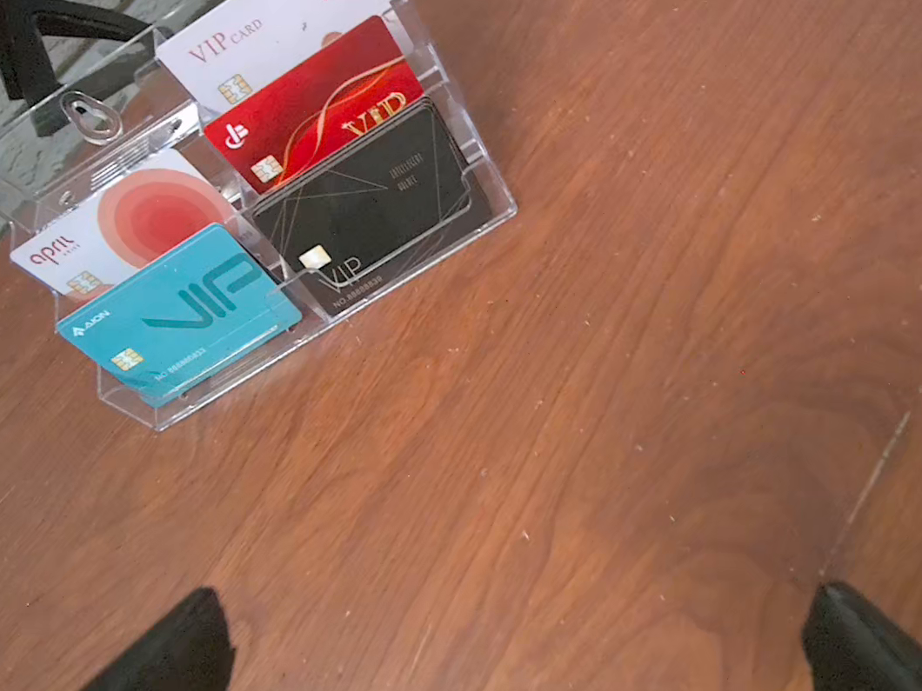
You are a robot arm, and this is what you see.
Input: How much jaw opening does the teal card near (186, 308) require?
(1) 4 cm (2) 6 cm
Output: (2)
Input: What's the biggest dimension of the teal card near (186, 308)?
(1) 41 cm (2) 9 cm (3) 19 cm (4) 4 cm
Output: (2)
Input: What's the range from the camera to the red card near (312, 108)?
(1) 24 cm (2) 84 cm (3) 45 cm
Output: (1)
Input: What's the straight distance from the teal card near (186, 308) over to the black card near (366, 199)?
(1) 15 cm (2) 9 cm
Output: (2)
